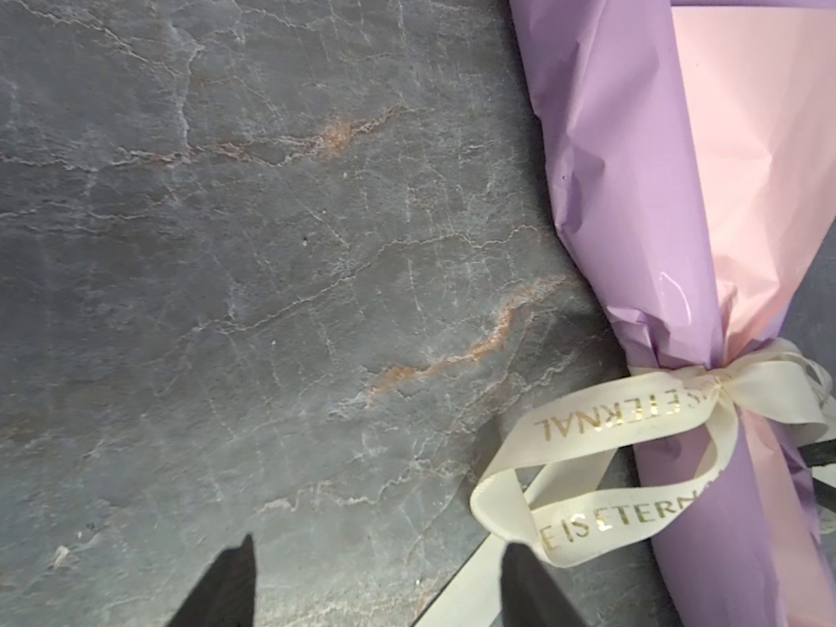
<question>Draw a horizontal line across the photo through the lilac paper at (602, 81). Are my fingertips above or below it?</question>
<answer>below</answer>
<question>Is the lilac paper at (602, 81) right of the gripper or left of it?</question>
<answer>right</answer>
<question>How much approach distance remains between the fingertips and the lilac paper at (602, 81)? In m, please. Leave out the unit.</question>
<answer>0.168</answer>
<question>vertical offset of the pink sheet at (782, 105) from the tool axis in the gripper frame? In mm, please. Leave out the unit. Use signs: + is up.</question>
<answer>54</answer>
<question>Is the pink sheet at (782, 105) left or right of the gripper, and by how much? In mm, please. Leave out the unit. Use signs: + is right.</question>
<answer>197</answer>
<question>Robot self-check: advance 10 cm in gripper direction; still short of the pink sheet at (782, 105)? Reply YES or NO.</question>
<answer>YES</answer>
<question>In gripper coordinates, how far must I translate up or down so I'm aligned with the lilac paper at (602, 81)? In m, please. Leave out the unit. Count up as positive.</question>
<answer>0.065</answer>
